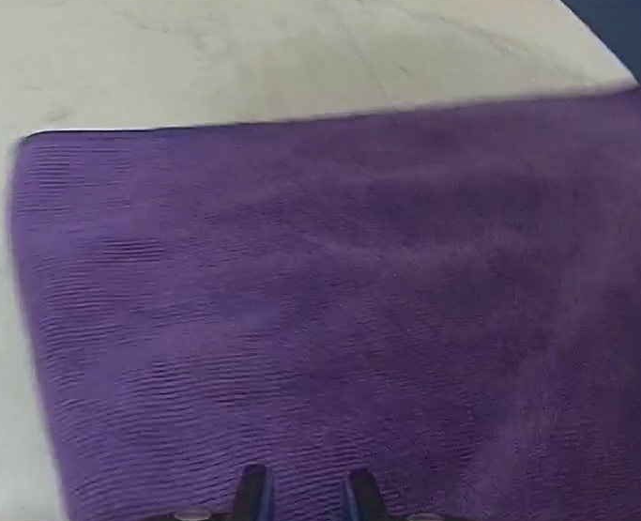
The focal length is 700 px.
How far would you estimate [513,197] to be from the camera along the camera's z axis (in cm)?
27.7

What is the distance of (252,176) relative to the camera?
0.27 meters

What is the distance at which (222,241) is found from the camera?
0.820ft

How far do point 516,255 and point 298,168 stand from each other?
0.297 feet

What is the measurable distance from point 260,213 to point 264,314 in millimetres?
46

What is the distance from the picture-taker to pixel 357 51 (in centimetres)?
36.7

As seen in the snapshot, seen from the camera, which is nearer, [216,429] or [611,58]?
[216,429]

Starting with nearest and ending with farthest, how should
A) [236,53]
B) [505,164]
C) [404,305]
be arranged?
[404,305], [505,164], [236,53]

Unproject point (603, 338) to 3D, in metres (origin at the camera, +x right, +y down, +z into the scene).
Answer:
(0.099, 0.026, 0.233)

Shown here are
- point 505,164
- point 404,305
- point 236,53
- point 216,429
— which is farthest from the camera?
point 236,53

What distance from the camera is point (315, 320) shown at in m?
0.23

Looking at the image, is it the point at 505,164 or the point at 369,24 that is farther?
the point at 369,24

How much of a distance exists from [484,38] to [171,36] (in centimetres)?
17.6

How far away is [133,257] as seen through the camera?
0.24 meters

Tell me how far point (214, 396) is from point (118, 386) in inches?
1.16

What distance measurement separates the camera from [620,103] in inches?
13.27

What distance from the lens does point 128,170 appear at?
0.897 feet

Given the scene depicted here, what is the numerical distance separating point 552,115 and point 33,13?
11.60 inches

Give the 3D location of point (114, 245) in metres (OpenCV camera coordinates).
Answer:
(-0.073, -0.006, 0.245)

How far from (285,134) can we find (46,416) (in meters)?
0.15

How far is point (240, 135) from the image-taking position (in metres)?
0.29

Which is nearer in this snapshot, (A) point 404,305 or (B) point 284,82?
(A) point 404,305

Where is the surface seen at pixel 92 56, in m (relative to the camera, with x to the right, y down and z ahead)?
(-0.118, -0.109, 0.348)
